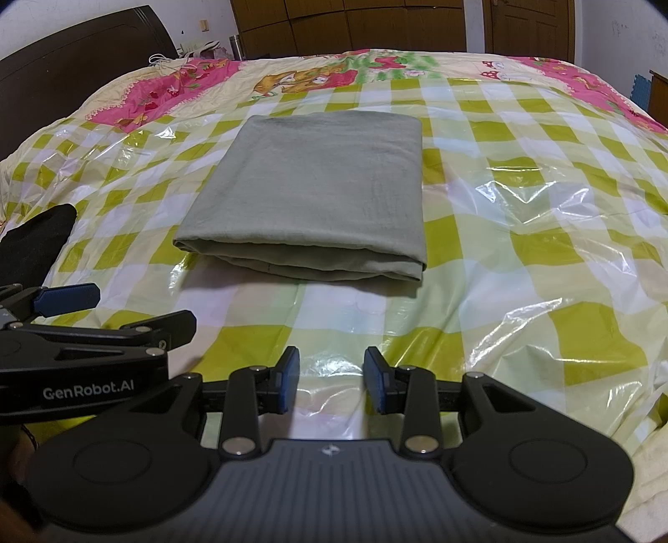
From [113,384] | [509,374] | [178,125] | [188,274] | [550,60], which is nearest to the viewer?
[113,384]

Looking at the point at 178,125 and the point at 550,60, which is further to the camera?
the point at 550,60

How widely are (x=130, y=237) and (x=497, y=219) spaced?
38.7 centimetres

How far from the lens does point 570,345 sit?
0.13 m

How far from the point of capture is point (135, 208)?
35.4cm

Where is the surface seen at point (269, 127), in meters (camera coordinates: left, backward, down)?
(0.066, -0.319, -0.172)

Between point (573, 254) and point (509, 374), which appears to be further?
point (573, 254)

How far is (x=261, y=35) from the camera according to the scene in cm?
178.3

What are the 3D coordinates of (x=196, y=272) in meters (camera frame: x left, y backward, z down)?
(0.113, -0.249, -0.006)

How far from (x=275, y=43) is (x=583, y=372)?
8.407 feet

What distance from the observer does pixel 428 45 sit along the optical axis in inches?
64.68

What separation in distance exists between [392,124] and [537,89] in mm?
375

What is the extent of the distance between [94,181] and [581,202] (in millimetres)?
776

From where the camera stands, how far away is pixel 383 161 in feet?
0.87

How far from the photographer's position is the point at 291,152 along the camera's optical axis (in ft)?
0.96

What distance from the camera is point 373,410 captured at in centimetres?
15.0

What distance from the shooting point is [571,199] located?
22.5 cm

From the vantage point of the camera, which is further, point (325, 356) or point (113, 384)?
point (325, 356)

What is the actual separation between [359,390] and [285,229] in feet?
0.38

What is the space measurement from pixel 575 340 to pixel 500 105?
0.43 meters

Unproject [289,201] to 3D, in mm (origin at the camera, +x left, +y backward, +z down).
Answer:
(30, -240, -62)

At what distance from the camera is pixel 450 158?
0.29m

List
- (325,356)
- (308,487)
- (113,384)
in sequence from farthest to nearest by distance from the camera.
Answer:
(325,356)
(113,384)
(308,487)
